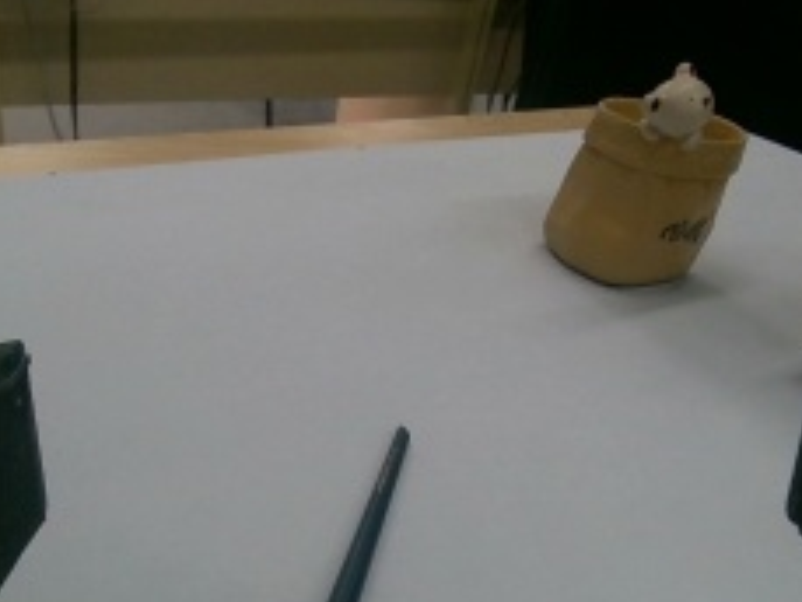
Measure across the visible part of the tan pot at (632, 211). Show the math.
True size ≈ 7.4 cm
Edges: (576, 160), (712, 224)
Size in pixels = √((712 - 576)² + (224 - 160)²) = 150 px
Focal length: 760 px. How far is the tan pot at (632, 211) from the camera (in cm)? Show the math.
Distance = focal length · true size / size in pixels = 760 · 7.4 / 150 = 37.5 cm
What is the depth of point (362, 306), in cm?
33.5
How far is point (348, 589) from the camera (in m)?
0.199
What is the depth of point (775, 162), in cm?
60.1
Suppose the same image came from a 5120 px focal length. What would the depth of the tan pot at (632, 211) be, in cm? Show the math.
Distance = focal length · true size / size in pixels = 5120 · 7.4 / 150 = 252.6 cm
